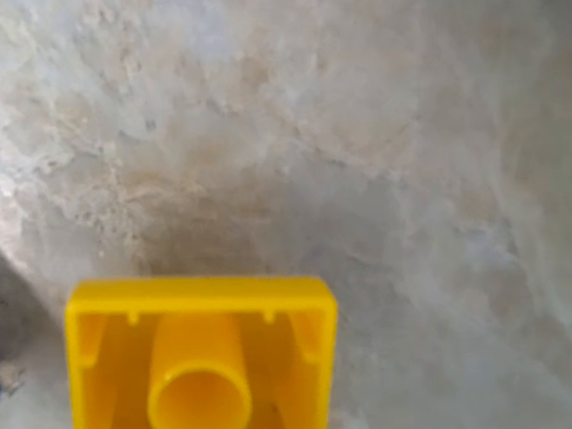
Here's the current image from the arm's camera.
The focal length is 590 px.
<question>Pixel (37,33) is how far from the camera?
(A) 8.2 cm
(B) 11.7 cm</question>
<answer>A</answer>
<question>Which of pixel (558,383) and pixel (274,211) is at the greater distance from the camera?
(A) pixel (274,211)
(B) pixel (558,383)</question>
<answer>B</answer>
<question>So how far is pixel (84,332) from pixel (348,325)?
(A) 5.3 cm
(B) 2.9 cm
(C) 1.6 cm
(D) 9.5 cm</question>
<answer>A</answer>
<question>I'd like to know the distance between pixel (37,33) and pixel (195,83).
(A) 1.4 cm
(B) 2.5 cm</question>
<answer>B</answer>
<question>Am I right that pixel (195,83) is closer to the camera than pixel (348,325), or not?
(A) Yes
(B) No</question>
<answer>A</answer>
